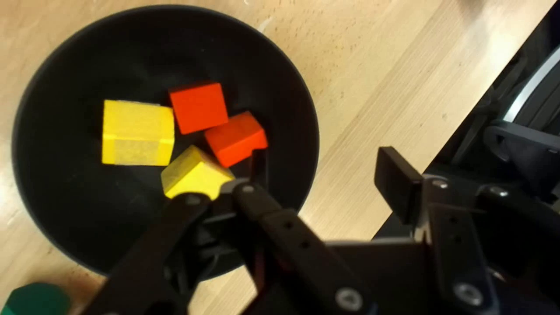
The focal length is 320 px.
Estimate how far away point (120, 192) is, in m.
0.239
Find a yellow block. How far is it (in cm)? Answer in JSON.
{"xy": [138, 132], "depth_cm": 20.1}
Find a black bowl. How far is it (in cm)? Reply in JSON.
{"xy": [66, 205], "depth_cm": 20.5}
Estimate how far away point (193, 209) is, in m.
0.107
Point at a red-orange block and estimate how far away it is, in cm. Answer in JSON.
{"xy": [201, 108], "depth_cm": 22.3}
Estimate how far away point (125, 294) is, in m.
0.075
